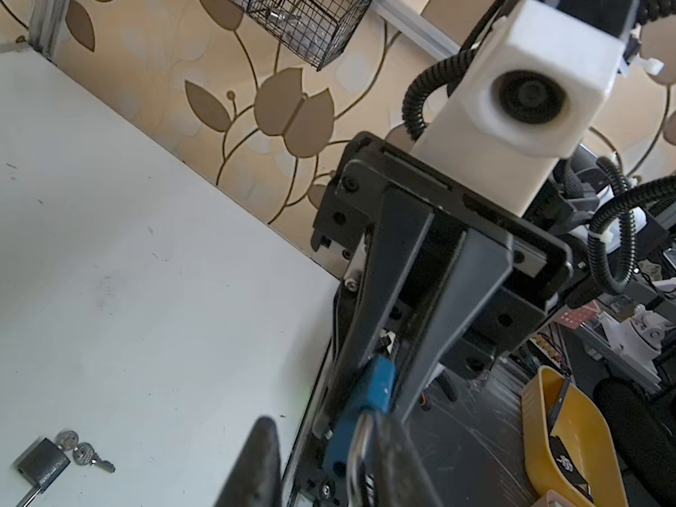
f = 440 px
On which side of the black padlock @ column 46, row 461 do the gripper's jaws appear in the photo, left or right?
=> Right.
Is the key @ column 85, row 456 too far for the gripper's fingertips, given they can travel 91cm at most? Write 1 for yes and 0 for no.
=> 0
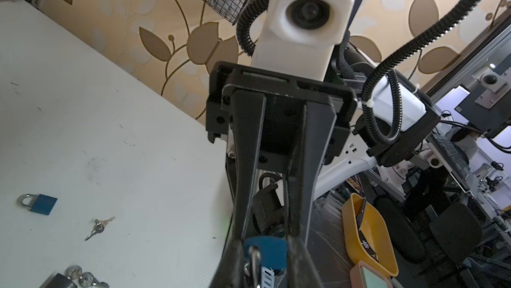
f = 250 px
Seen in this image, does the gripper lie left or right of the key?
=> Right.
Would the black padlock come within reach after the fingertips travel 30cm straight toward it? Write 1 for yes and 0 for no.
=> 0
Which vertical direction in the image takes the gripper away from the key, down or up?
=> Up.
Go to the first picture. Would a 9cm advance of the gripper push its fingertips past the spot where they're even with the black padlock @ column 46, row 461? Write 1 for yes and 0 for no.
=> 0
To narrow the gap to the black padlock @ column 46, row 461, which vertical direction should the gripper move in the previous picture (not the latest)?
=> Down.
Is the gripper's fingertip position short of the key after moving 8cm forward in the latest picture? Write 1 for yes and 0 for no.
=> 1
